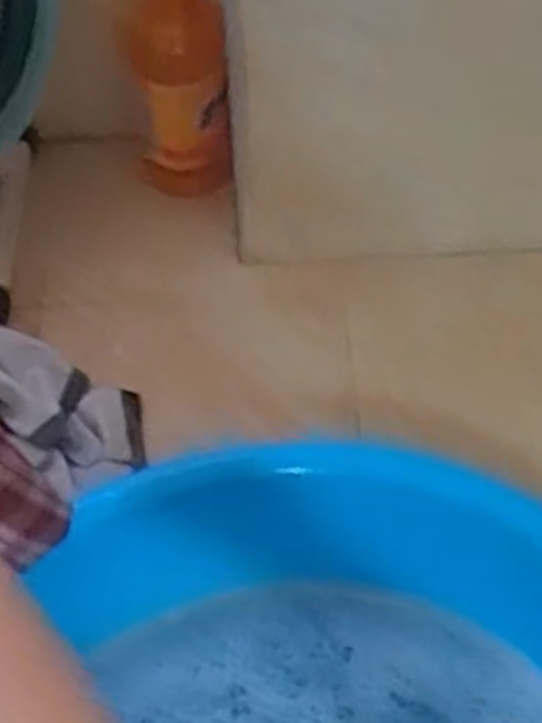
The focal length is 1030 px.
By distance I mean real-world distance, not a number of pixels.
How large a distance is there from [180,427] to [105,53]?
40.1 centimetres

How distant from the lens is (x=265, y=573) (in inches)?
27.45

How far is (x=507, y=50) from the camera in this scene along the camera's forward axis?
96.6cm

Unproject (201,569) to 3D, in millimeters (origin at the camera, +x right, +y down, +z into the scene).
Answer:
(-47, 140, 693)

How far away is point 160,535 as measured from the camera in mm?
687

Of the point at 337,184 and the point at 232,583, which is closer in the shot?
the point at 232,583

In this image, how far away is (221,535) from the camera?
69.5cm

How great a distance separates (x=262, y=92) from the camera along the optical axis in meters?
0.985

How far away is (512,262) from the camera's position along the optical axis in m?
1.073

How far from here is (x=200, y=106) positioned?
1.038m

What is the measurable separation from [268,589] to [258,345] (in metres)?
0.353

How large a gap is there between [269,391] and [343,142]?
24.9cm

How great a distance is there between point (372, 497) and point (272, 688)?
0.141m

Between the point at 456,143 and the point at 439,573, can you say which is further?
the point at 456,143

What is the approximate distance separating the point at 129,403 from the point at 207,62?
34.6 cm

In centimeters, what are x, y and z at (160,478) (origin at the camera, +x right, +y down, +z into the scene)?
(-7.2, 7.7, 67.7)

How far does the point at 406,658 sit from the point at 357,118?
51.7 cm

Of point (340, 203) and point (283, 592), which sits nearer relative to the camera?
point (283, 592)

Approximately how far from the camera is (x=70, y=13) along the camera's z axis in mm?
1061

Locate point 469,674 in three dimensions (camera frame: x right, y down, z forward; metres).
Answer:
(0.128, 0.202, 0.660)

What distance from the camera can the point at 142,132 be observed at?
1.110 metres
